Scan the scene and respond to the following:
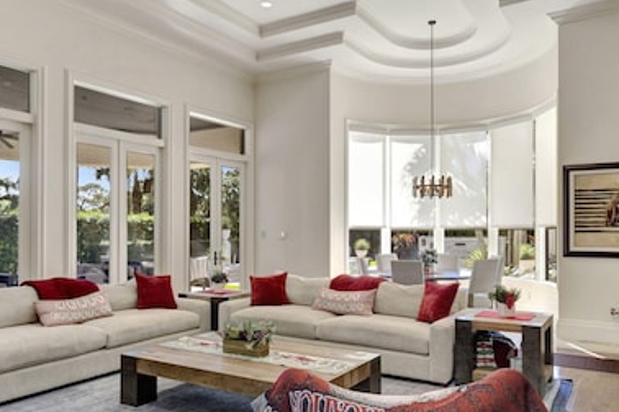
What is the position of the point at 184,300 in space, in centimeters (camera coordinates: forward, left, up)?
(578, 135, -103)

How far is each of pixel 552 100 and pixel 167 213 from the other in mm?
5347

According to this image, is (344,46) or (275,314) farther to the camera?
(344,46)

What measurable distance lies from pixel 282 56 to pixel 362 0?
164 cm

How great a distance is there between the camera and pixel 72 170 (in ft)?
19.3

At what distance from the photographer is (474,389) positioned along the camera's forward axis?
4.75ft

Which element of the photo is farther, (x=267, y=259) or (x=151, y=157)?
(x=267, y=259)

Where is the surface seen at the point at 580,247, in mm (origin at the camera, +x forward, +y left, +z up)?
(5890, -3110, -479)

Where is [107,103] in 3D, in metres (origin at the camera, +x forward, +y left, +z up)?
(6.47, 2.41, 1.22)

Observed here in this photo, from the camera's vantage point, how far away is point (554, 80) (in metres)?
6.95

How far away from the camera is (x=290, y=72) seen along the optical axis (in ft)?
26.7

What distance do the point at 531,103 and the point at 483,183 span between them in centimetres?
146

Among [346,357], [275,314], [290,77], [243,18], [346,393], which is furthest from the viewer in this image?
[290,77]

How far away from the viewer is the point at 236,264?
322 inches

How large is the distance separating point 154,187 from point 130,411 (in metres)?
3.78

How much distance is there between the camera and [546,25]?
6433 millimetres

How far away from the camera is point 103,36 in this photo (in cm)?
627

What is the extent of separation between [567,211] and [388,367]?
3085 millimetres

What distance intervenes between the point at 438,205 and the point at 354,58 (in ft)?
9.21

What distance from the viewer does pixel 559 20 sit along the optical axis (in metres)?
6.10

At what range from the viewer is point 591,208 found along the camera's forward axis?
5.83 meters

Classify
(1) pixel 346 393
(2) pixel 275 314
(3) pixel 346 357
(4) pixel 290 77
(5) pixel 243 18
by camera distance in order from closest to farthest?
(1) pixel 346 393 → (3) pixel 346 357 → (2) pixel 275 314 → (5) pixel 243 18 → (4) pixel 290 77

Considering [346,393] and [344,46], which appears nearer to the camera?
[346,393]
